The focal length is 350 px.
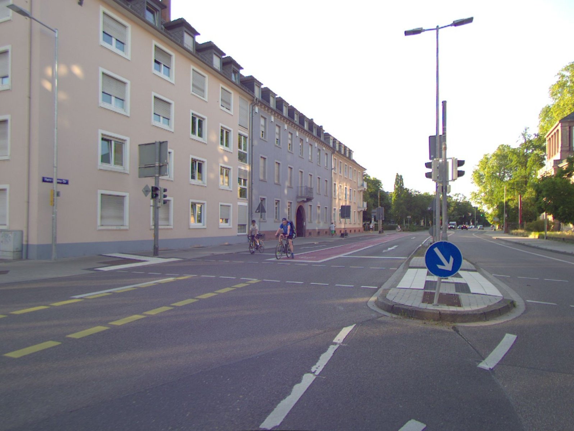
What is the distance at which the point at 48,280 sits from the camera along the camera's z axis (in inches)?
350

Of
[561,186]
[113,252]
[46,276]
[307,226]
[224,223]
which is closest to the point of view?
[46,276]

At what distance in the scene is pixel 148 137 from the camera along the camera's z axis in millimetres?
18414

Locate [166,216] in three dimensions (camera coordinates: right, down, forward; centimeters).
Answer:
(-681, 7, 1983)

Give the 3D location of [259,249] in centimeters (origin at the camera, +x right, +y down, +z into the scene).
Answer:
(-151, 175, 1898)

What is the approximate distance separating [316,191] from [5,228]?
33.9m

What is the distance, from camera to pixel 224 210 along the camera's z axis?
25.5m

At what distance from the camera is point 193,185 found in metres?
22.0

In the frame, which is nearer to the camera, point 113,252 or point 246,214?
point 113,252

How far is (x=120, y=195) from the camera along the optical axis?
1692cm

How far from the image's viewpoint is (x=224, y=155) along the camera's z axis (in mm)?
25252

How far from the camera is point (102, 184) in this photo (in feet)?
52.0

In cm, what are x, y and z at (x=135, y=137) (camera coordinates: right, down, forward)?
(-767, -380, 1762)

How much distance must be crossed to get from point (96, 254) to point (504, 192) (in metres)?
75.7

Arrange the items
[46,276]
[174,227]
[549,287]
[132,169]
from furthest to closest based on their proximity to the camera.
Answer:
[174,227] → [132,169] → [46,276] → [549,287]

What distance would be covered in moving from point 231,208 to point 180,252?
1013 centimetres

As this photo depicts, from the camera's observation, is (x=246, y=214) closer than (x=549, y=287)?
No

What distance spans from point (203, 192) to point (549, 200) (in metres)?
27.6

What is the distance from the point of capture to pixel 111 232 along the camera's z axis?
16316 mm

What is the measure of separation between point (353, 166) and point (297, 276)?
53279mm

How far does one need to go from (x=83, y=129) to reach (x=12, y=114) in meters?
2.48

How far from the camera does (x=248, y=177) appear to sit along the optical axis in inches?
1114

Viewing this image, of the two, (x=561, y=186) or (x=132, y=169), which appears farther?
(x=561, y=186)
